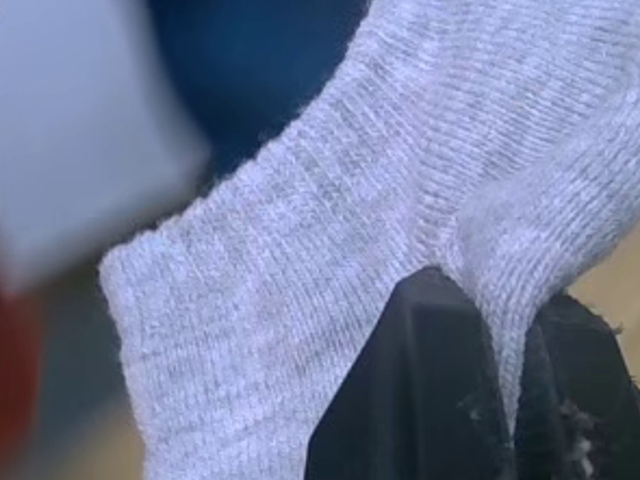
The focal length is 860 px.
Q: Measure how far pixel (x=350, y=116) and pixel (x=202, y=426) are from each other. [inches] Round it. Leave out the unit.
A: 2
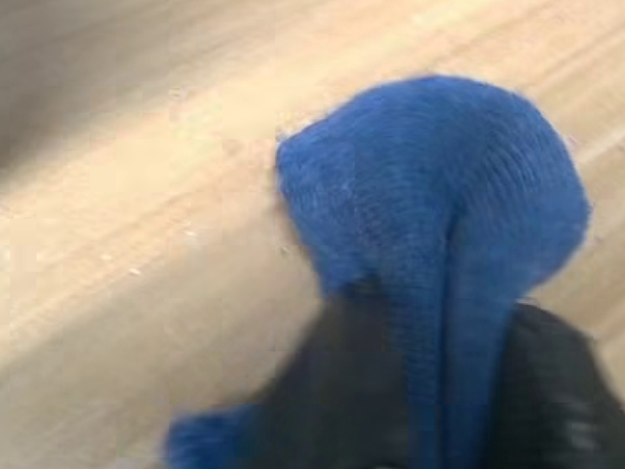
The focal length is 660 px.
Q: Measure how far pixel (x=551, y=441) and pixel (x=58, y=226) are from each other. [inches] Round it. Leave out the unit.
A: 4
